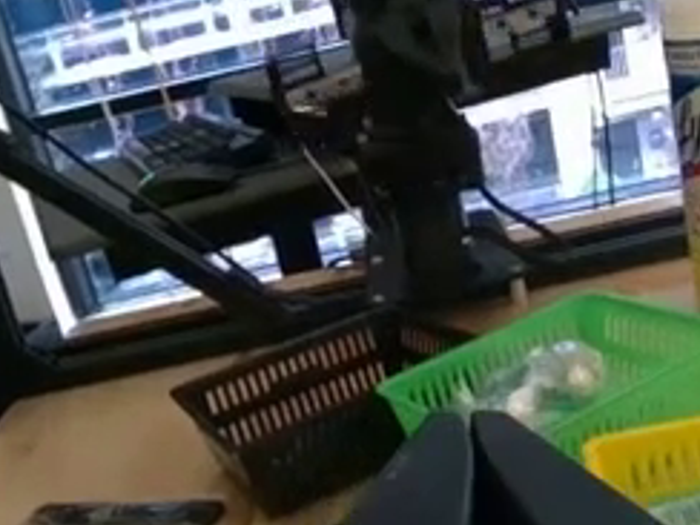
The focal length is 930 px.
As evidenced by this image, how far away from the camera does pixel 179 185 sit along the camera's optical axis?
1044 mm

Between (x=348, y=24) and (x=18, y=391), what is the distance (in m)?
0.407

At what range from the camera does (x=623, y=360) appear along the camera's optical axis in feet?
1.666

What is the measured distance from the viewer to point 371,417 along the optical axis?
50.0cm

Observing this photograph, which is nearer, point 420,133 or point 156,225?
point 420,133

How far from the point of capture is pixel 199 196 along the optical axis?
1049mm

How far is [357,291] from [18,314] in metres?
0.274

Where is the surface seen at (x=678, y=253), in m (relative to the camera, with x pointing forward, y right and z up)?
(0.723, 0.259, 0.007)

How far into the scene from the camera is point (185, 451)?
59.3cm

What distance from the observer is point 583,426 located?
15.48 inches

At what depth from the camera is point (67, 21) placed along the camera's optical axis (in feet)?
11.314

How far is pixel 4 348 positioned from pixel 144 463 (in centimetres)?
21.7

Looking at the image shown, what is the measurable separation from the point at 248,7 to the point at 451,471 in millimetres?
3470

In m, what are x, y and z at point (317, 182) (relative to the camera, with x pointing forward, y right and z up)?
(1.059, -0.036, 0.090)

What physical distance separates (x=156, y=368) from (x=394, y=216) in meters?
0.225

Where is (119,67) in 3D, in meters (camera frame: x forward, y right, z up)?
(3.472, -0.841, 0.712)

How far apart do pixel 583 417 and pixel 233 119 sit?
103.0 cm

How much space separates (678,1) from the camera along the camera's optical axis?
1.750 ft

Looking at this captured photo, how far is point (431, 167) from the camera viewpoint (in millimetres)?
695
